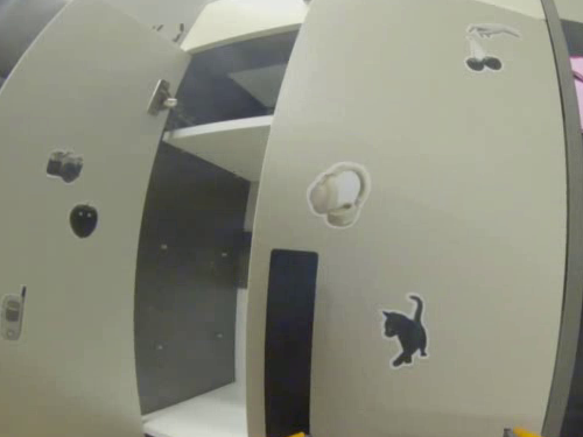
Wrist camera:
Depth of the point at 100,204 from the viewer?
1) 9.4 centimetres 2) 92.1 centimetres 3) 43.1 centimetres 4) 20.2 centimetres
3
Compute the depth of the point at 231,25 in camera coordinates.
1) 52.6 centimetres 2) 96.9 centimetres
1
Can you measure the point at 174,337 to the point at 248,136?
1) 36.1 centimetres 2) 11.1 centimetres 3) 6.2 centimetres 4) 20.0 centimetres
1
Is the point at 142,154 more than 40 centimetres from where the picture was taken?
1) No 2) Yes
2
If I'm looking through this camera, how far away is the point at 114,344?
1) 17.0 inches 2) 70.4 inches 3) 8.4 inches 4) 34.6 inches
1
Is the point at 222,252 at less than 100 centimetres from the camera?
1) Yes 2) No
1
